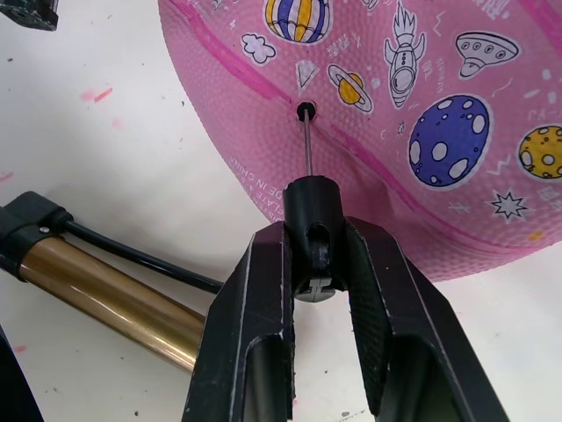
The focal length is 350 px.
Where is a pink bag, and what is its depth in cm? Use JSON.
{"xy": [434, 94], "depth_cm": 9.6}
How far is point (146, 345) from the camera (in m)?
0.179
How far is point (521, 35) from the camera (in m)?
0.076
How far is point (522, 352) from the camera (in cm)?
17.5
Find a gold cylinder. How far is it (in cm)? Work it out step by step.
Position in the image: (124, 303)
Edges: (103, 323), (128, 276)
Apparent span = sqrt((128 - 103)^2 + (323 - 276)^2) = 53 px
Real span: about 2.7 cm
Depth = focal length * real span / apparent span = 350 * 2.7 / 53 = 17.8 cm
